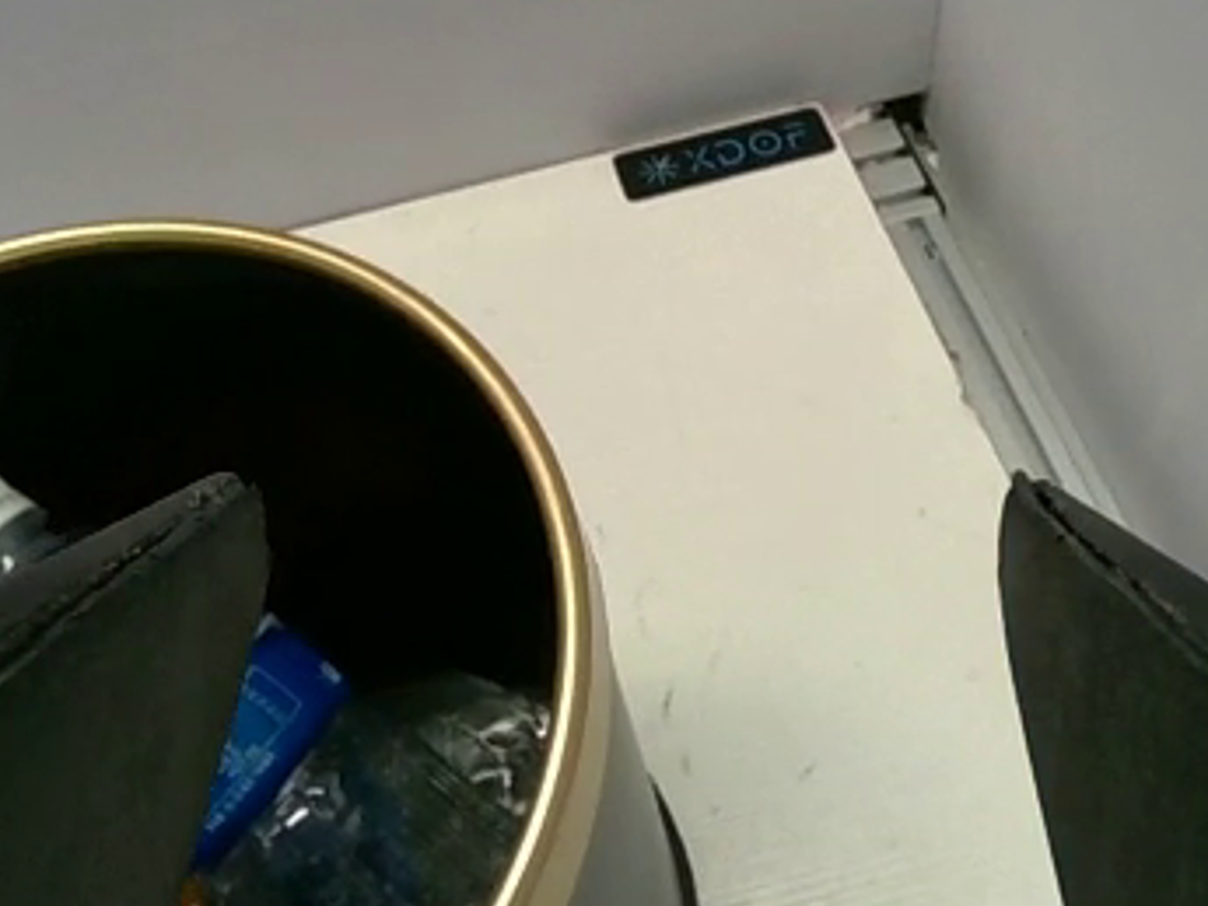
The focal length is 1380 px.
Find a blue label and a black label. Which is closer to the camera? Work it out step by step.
Blue label: pixel (292, 690), depth ≈ 33.8 cm
Black label: pixel (761, 145), depth ≈ 70.2 cm
Comparison: 33.8 < 70.2
Closer: blue label
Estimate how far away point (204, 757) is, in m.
0.132
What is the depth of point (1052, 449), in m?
0.614
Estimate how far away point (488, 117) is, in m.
0.661
